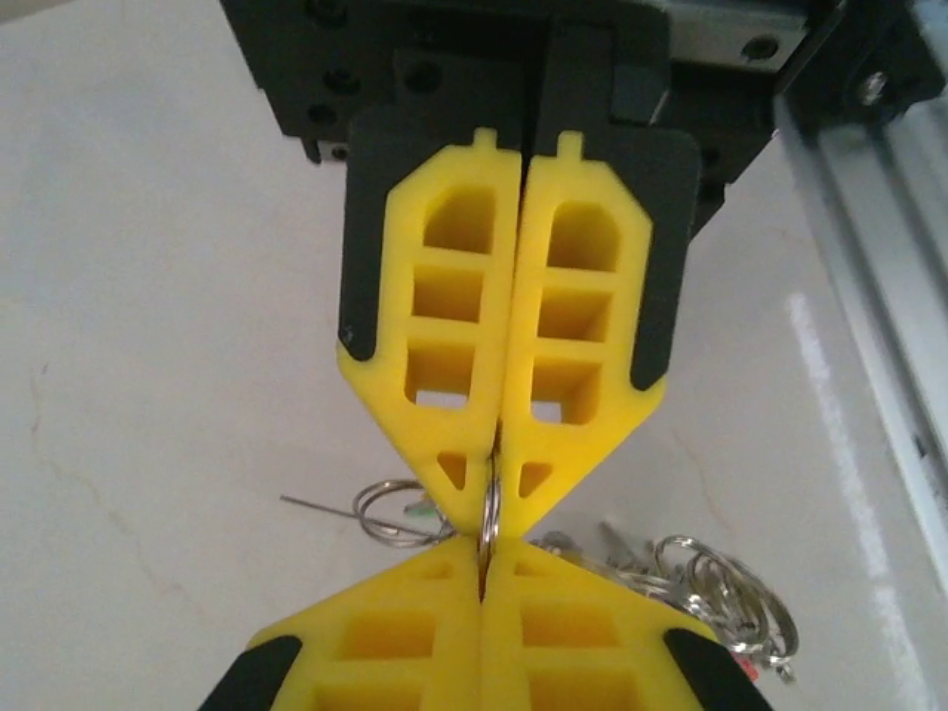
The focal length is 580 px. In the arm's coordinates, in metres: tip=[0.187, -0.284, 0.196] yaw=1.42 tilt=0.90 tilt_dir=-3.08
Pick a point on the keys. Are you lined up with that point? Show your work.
Keys: pixel (699, 582)
Where the gripper would land if it went straight down: (596, 600)
Gap right in the image ≈ 0.043 m
Gap up in the image ≈ 0.005 m
Image right, in the arm's axes = (cos(yaw), sin(yaw)) = (cos(1.42), sin(1.42)) = (0.150, 0.989)
Image up, in the arm's axes = (-sin(yaw), cos(yaw)) = (-0.989, 0.150)
Move = gap right × image right + gap up × image up = 0.043 × (0.150, 0.989) + 0.005 × (-0.989, 0.150) = (0.002, 0.043) m
Target = tip + move = (0.187, -0.284) + (0.002, 0.043) = (0.189, -0.241) m
Length of the move = √(0.002² + 0.043²) = 0.043 m
Lined up (within 0.02 m)? 0.043 ≥ 0.02, so no
